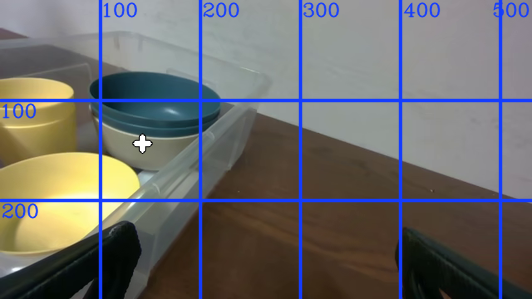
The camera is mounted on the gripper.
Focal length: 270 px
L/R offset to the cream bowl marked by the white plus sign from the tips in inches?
5.6 left
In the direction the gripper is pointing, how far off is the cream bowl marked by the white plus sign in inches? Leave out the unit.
8.4
